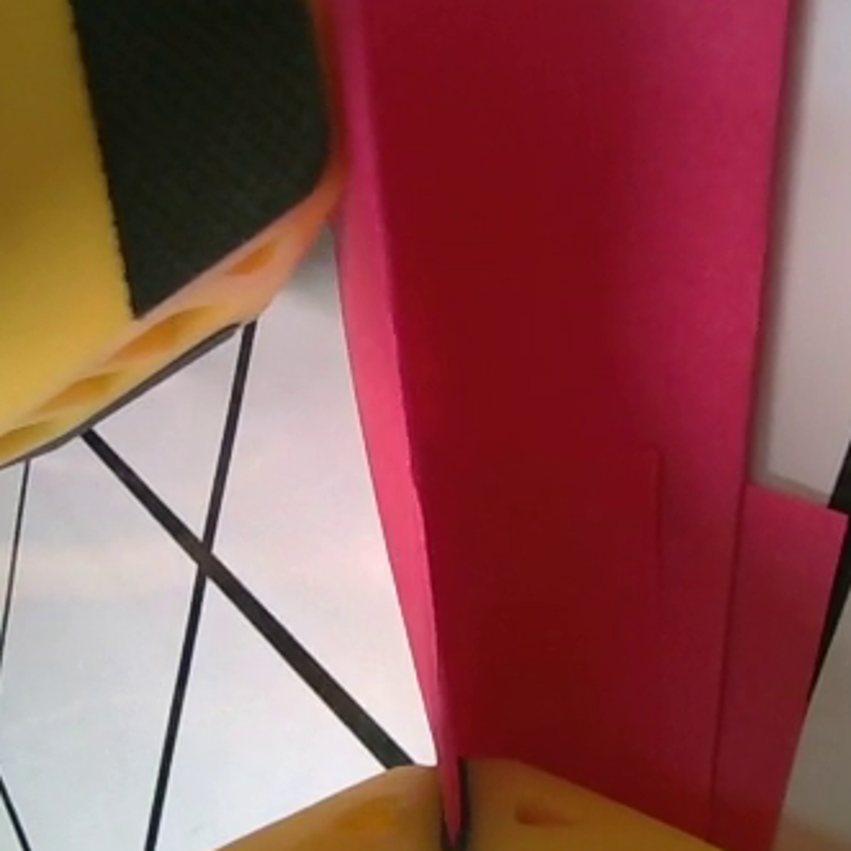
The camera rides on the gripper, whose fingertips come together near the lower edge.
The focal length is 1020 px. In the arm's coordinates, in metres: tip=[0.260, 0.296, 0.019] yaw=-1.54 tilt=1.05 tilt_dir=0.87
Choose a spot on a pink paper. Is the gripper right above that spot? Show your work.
Pink paper: pixel (592, 284)
Where the gripper would land: (545, 806)
Gap right in the picture ≈ 0.014 m
Gap up in the picture ≈ 0.048 m
Picture right, in the arm's axes = (cos(yaw), sin(yaw)) = (cos(-1.54), sin(-1.54)) = (0.031, -1.000)
Picture up, in the arm's axes = (-sin(yaw), cos(yaw)) = (1.000, 0.031)
Move = gap right × picture right + gap up × picture up = 0.014 × (0.031, -1.000) + 0.048 × (1.000, 0.031) = (0.048, -0.013) m
Goal = tip + move = (0.260, 0.296) + (0.048, -0.013) = (0.308, 0.283) m
Length of the move = √(0.048² + (-0.013)²) = 0.050 m
Lined up (within 0.02 m)? 0.050 ≥ 0.02, so no
